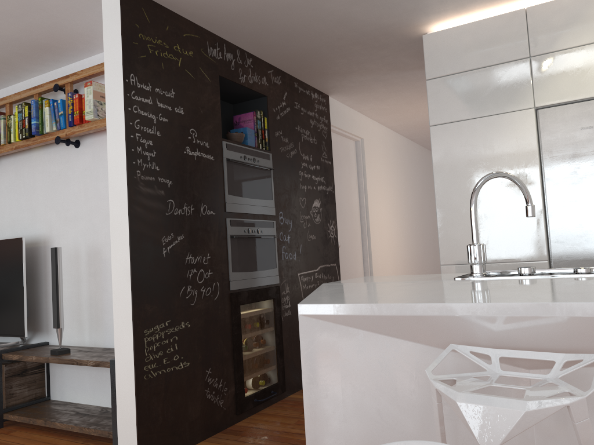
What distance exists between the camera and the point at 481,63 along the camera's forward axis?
3.23 metres

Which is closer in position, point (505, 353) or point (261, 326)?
point (505, 353)

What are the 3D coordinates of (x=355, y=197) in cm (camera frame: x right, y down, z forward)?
(62, -26, 543)

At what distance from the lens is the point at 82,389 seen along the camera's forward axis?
3.56 metres

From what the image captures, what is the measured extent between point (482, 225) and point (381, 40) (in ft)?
4.86

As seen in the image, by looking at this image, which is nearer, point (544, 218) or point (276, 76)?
point (544, 218)

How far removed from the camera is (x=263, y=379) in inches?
138

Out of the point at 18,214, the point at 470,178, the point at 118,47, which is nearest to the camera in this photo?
the point at 118,47

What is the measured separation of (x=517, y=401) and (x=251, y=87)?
10.0 ft

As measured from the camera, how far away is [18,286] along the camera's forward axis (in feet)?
12.0

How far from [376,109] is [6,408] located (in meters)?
4.17

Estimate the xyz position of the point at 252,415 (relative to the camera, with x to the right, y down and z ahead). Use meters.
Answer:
(-0.29, 1.27, 3.37)

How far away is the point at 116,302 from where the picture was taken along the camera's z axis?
2643 millimetres

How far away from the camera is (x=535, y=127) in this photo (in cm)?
307

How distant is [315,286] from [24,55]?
2.74 metres

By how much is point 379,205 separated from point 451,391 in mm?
4665

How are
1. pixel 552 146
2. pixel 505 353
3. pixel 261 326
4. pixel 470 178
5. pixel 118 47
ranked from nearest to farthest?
pixel 505 353 < pixel 118 47 < pixel 552 146 < pixel 470 178 < pixel 261 326

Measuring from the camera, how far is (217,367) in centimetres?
311

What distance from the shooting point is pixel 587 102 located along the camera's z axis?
9.66 ft

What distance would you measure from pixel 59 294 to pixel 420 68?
3226 millimetres

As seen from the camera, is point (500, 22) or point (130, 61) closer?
point (130, 61)

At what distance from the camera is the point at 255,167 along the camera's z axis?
364 centimetres

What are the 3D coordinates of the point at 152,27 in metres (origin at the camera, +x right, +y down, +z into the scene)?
(-0.81, -1.09, 2.87)
